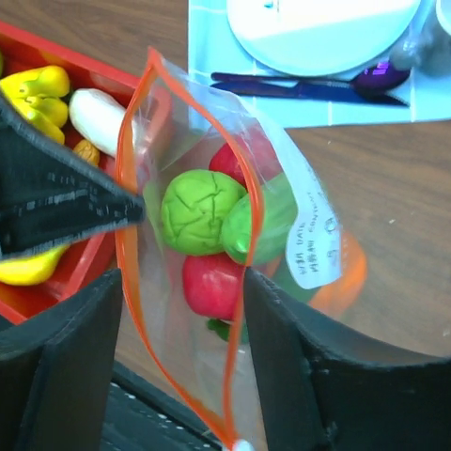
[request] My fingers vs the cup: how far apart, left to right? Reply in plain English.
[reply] 23.0 cm right or so.
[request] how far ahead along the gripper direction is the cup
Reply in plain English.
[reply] I'd say 24.9 cm.
